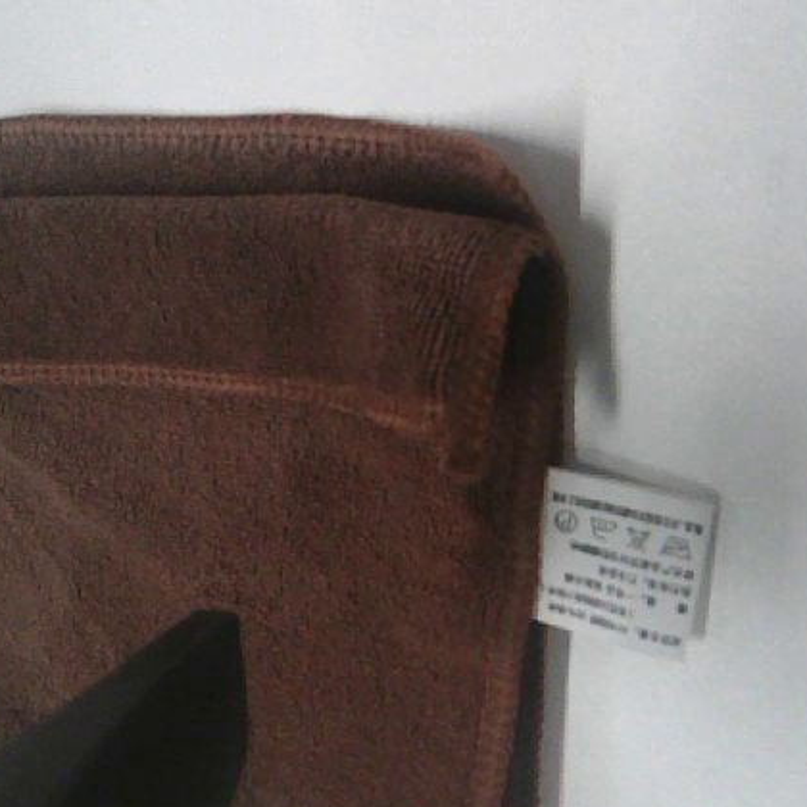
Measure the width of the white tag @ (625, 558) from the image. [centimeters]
2.5 cm
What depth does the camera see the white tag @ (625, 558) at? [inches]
5.4 in
